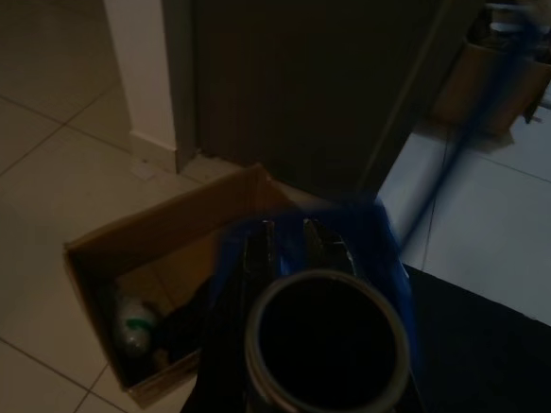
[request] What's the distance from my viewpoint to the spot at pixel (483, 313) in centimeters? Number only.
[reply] 90.9
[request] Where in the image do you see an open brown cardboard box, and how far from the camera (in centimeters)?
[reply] (144, 257), 84.5 cm
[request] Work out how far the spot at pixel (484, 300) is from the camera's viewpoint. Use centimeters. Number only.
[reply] 93.0
